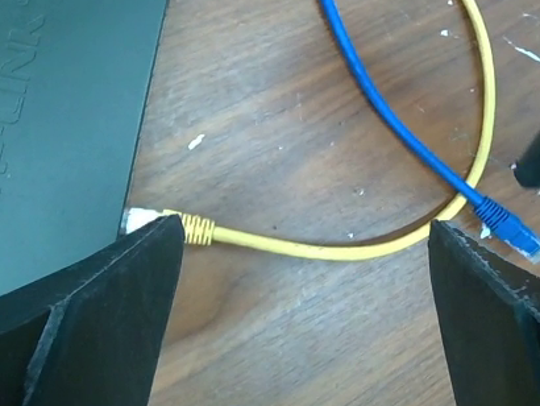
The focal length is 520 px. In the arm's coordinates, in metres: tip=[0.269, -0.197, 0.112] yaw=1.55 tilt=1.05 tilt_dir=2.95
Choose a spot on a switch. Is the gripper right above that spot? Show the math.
Switch: at (21, 88)
Going straight down, the gripper lands at: (252, 233)
Gap right in the picture ~ -0.095 m
Gap up in the picture ~ 0.054 m
Picture right, in the arm's axes = (cos(yaw), sin(yaw)) = (cos(1.55), sin(1.55)) = (0.021, 1.000)
Picture up, in the arm's axes = (-sin(yaw), cos(yaw)) = (-1.000, 0.021)
Move = gap right * picture right + gap up * picture up = -0.095 * (0.021, 1.000) + 0.054 * (-1.000, 0.021) = (-0.056, -0.094) m
New position = tip + move = (0.269, -0.197) + (-0.056, -0.094) = (0.213, -0.291) m
Length of the move = sqrt((-0.056)**2 + (-0.094)**2) = 0.109 m
Lined up (within 0.02 m)? 0.109 >= 0.02, so no
